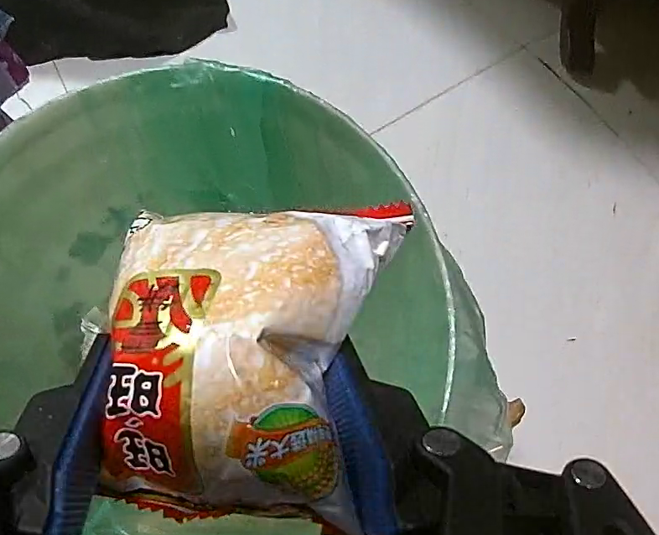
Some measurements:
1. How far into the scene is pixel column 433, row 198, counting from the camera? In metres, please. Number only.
0.733
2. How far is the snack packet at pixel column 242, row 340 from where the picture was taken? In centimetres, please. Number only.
8.3
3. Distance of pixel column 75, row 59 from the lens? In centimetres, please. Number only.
88.7
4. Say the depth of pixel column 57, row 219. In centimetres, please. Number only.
24.7
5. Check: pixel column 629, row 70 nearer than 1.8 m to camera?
yes
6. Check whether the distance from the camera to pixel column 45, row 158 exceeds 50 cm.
no
